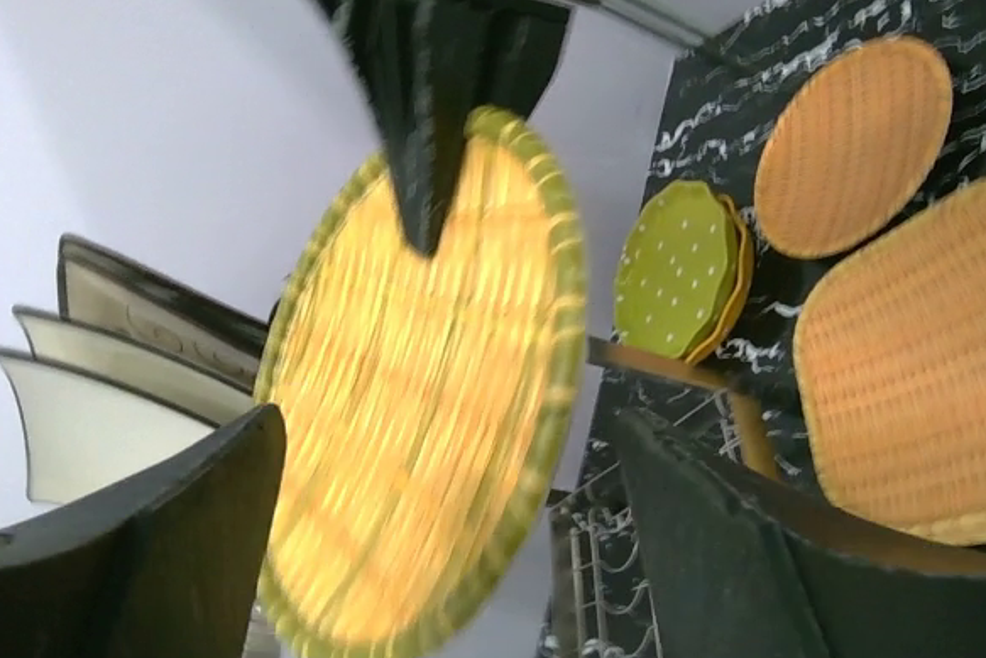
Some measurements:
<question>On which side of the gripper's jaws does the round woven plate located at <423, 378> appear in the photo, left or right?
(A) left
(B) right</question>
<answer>A</answer>
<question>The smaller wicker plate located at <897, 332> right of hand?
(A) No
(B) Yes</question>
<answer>B</answer>
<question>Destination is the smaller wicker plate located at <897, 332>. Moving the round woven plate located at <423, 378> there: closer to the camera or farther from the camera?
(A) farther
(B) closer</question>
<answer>A</answer>
